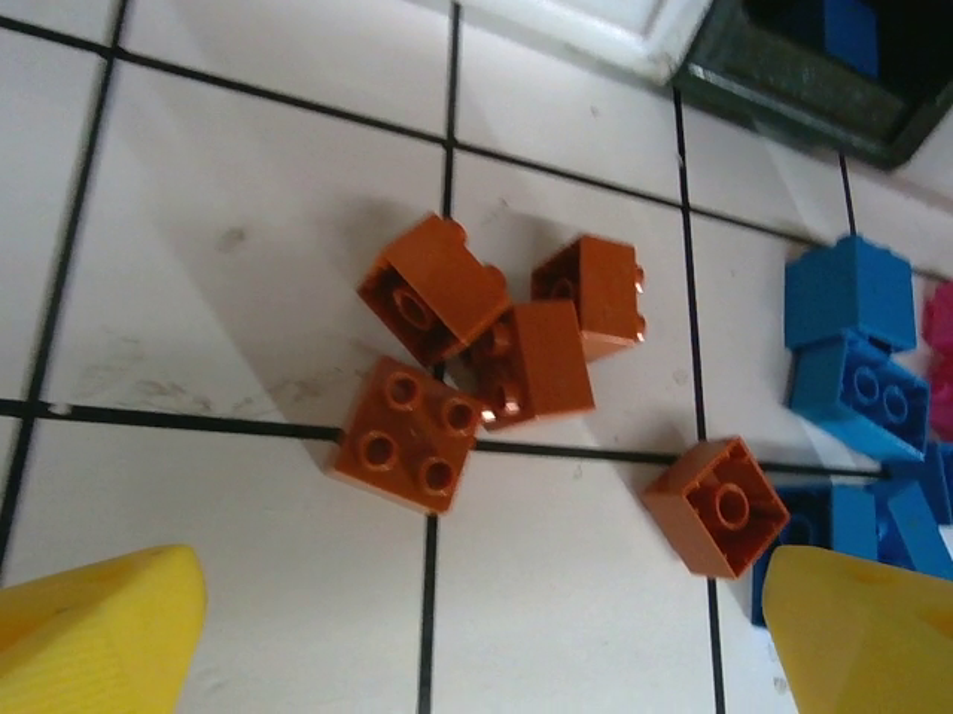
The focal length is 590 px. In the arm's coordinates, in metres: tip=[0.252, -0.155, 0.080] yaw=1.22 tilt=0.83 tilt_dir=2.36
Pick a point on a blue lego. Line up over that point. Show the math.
Blue lego: at (845, 289)
Going straight down, the gripper lands at: (369, 553)
Error right in the image ≈ 0.168 m
Error up in the image ≈ 0.091 m
Image right, in the arm's axes = (cos(yaw), sin(yaw)) = (cos(1.22), sin(1.22)) = (0.344, 0.939)
Image up, in the arm's axes = (-sin(yaw), cos(yaw)) = (-0.939, 0.344)
Move = error right × image right + error up × image up = 0.168 × (0.344, 0.939) + 0.091 × (-0.939, 0.344) = (-0.028, 0.189) m
Goal = tip + move = (0.252, -0.155) + (-0.028, 0.189) = (0.224, 0.034) m
Distance to move = √((-0.028)² + 0.189²) = 0.191 m
Lined up before the move (within 0.02 m)? 0.191 ≥ 0.02, so no
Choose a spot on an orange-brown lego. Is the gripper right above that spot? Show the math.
Orange-brown lego: at (716, 506)
Going straight down, the gripper lands at: (369, 553)
Error right in the image ≈ 0.100 m
Error up in the image ≈ 0.012 m
Image right, in the arm's axes = (cos(yaw), sin(yaw)) = (cos(1.22), sin(1.22)) = (0.344, 0.939)
Image up, in the arm's axes = (-sin(yaw), cos(yaw)) = (-0.939, 0.344)
Move = error right × image right + error up × image up = 0.100 × (0.344, 0.939) + 0.012 × (-0.939, 0.344) = (0.023, 0.098) m
Goal = tip + move = (0.252, -0.155) + (0.023, 0.098) = (0.275, -0.057) m
Distance to move = √(0.023² + 0.098²) = 0.101 m
Lined up (within 0.02 m)? 0.101 ≥ 0.02, so no
